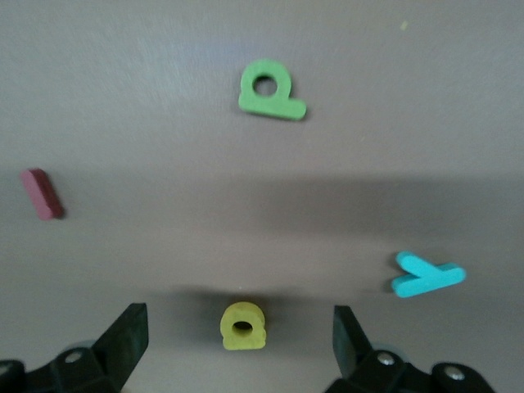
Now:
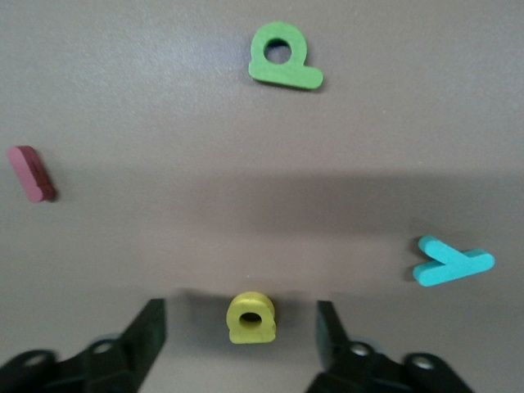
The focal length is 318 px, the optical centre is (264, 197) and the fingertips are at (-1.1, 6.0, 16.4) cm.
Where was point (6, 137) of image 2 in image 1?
[19, 161]
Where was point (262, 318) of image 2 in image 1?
[253, 327]
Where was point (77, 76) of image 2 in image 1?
[83, 106]
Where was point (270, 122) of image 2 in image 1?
[259, 147]
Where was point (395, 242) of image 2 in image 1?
[375, 256]
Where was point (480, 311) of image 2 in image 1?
[454, 319]
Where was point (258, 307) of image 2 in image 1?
[249, 316]
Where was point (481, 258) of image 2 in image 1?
[453, 271]
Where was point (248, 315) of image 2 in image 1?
[241, 324]
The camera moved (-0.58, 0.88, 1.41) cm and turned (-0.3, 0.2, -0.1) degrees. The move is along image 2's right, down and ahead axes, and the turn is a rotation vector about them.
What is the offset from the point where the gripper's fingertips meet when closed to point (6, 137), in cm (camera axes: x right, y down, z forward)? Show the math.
In image 1: (19, 161)
Lens distortion: small
Corrected for the turn = (19, 161) rotated by (0.3, -0.2, 0.1) degrees = (17, 159)
Disparity in y = 159 - 137 = 22 px
Pixels from centre = 159 - 197 = -38 px
Depth = (focal length × move down - pixels from centre × move ahead) / disparity = (318 × 0.88 - (-38) × 1.41) / 22 = (279.84 - (-53.58)) / 22 = 333.42 / 22 = 15.2 cm
Right of the camera ≈ -12.5 cm
Down from the camera ≈ -2.9 cm
From the fingertips = (right, down, depth) - fingertips = (-12.5, -2.9, 15.2) - (-1.1, 6.0, 16.4) = (-11.4, -8.9, -1.2) cm
If I closed now, would that point be between the fingertips? no
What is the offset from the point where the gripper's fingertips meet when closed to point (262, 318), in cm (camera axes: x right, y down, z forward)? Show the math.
In image 1: (253, 327)
Lens distortion: small
Corrected for the turn = (253, 327) rotated by (0.3, -0.2, 0.1) degrees = (252, 325)
Disparity in x = 252 - 262 = -10 px
Pixels from centre = 252 - 264 = -12 px
Depth = (focal length × move right - pixels from centre × move ahead) / disparity = (318 × (-0.58) - (-12) × 1.41) / (-10) = (-184.44 - (-16.92)) / (-10) = -167.52 / (-10) = 16.8 cm
Right of the camera = (x - centre x) × depth / focal length = (262 - 264) × 16.8 / 318 = -0.1 cm
Down from the camera = (y - centre y) × depth / focal length = (318 - 197) × 16.8 / 318 = 6.4 cm
From the fingertips = (right, down, depth) - fingertips = (-0.1, 6.4, 16.8) - (-1.1, 6.0, 16.4) = (1.0, 0.4, 0.4) cm
If I closed now, would that point be between the fingertips? yes
